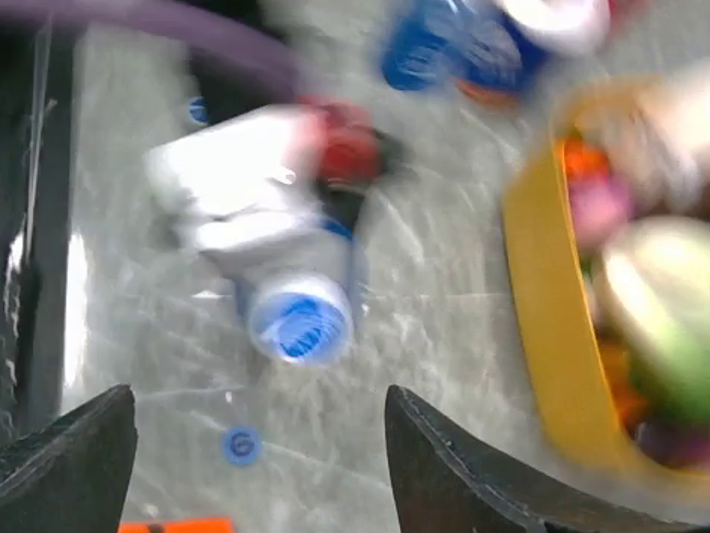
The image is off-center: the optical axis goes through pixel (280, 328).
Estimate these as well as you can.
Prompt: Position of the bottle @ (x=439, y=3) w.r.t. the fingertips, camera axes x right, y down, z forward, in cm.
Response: 11.2, -23.2, 23.8

